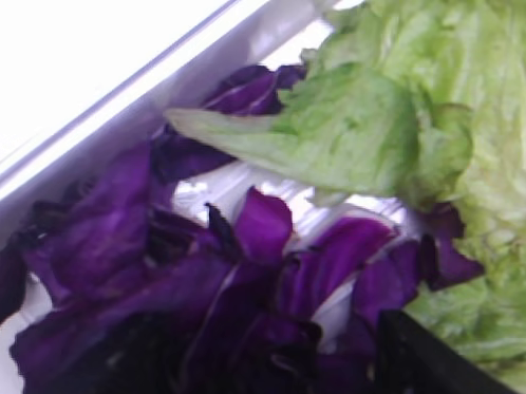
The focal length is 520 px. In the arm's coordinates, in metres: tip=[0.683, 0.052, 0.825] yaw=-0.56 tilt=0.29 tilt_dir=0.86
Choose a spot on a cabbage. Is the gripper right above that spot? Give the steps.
Cabbage: pixel (232, 317)
Going straight down, the gripper lands at: (267, 340)
Gap right in the image ≈ -0.008 m
Gap up in the image ≈ 0.006 m
Image right, in the arm's axes = (cos(yaw), sin(yaw)) = (cos(-0.56), sin(-0.56)) = (0.847, -0.531)
Image up, in the arm's axes = (-sin(yaw), cos(yaw)) = (0.531, 0.847)
Move = gap right × image right + gap up × image up = -0.008 × (0.847, -0.531) + 0.006 × (0.531, 0.847) = (-0.004, 0.009) m
New position = tip + move = (0.683, 0.052) + (-0.004, 0.009) = (0.679, 0.061) m
Length of the move = √((-0.004)² + 0.009²) = 0.010 m
Lined up (within 0.02 m)? 0.010 < 0.02, so yes
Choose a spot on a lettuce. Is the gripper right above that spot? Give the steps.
Lettuce: pixel (453, 158)
Going straight down, the gripper lands at: (267, 340)
Gap right in the image ≈ 0.040 m
Gap up in the image ≈ 0.043 m
Image right, in the arm's axes = (cos(yaw), sin(yaw)) = (cos(-0.56), sin(-0.56)) = (0.847, -0.531)
Image up, in the arm's axes = (-sin(yaw), cos(yaw)) = (0.531, 0.847)
Move = gap right × image right + gap up × image up = 0.040 × (0.847, -0.531) + 0.043 × (0.531, 0.847) = (0.057, 0.015) m
New position = tip + move = (0.683, 0.052) + (0.057, 0.015) = (0.740, 0.067) m
Length of the move = √(0.057² + 0.015²) = 0.059 m
Lined up (within 0.02 m)? 0.059 ≥ 0.02, so no
